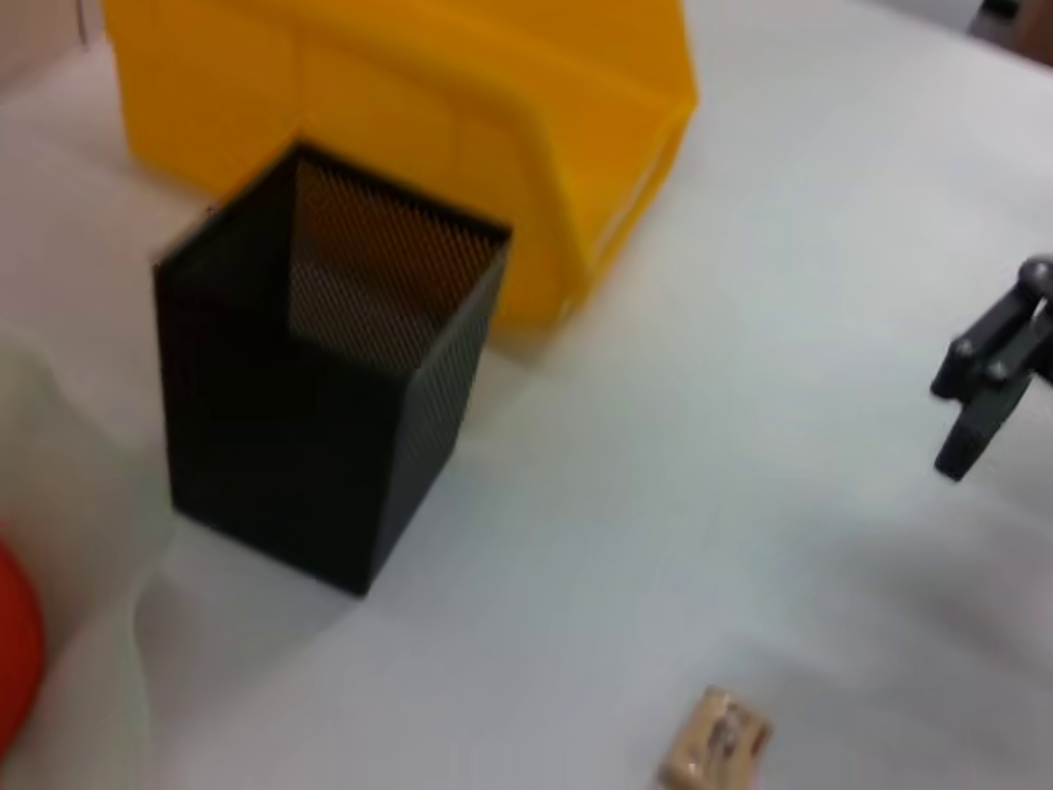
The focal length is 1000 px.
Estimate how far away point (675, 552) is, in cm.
35.4
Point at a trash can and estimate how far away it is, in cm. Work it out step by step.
Position in the image: (326, 305)
Edge pixels: (230, 534), (381, 177)
Span in pixels = √((381 - 230)² + (534 - 177)²) = 388 px
True span ≈ 12.2 cm
Distance from the camera = focal length · true span / span in pixels = 1000 · 12.2 / 388 = 31.4 cm
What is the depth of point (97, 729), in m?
0.239
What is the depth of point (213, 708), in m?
0.289
